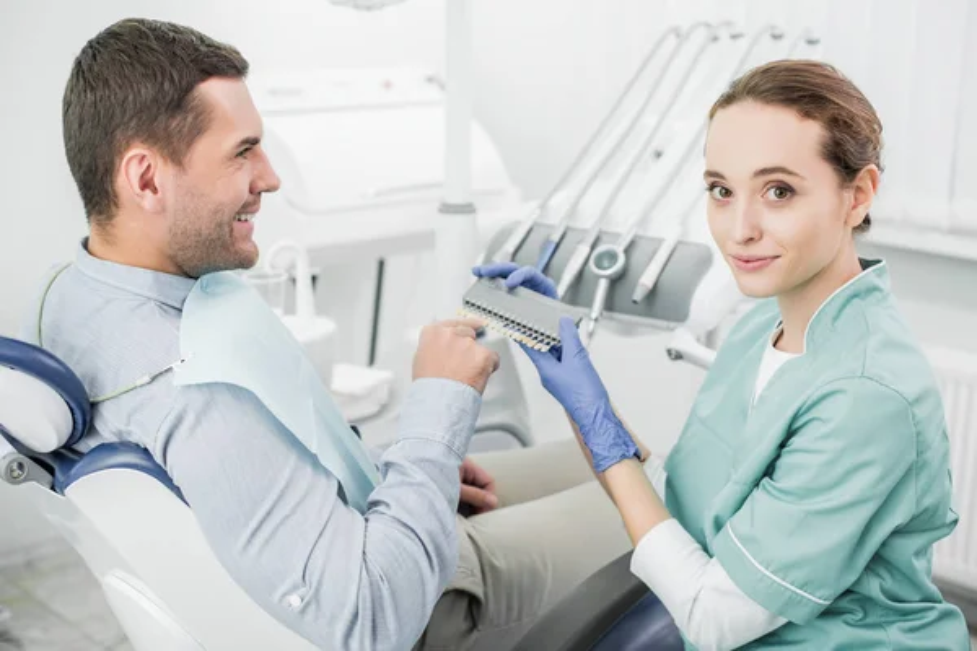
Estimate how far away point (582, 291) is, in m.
1.723
